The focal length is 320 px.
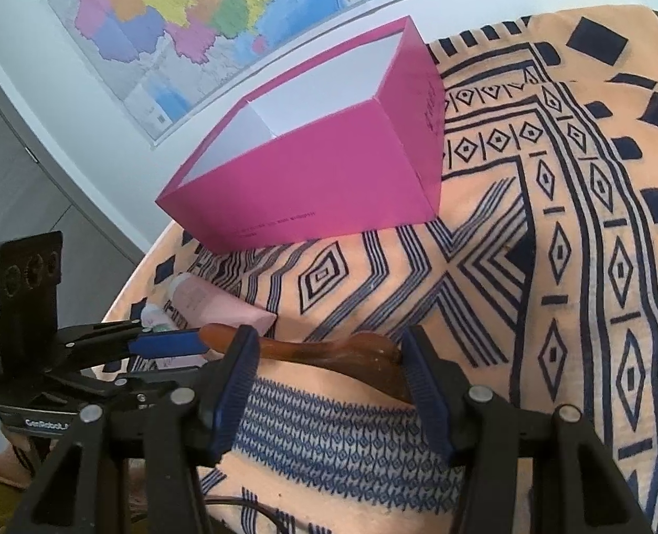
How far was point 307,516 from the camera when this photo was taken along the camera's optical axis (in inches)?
5.32

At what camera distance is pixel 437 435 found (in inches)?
2.84

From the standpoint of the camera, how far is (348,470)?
0.146 meters

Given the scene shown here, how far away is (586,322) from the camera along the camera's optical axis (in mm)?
121

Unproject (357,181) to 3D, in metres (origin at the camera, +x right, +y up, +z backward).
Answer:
(0.020, 0.060, -0.222)

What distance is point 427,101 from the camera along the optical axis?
256 mm

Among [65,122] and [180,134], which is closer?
[180,134]

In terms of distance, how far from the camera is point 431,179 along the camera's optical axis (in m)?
0.229

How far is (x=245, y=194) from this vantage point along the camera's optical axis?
0.885 feet

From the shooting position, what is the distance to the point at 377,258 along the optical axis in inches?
9.34

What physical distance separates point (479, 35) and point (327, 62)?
20.0cm

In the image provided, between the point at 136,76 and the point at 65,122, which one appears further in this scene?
the point at 65,122

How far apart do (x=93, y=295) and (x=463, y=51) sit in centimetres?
157.6

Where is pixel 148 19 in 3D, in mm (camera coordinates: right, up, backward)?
(-356, 482, -417)

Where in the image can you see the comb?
(341, 350)

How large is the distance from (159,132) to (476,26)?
75.5 cm

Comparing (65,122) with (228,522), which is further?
(65,122)

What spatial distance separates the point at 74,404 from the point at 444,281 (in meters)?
0.218
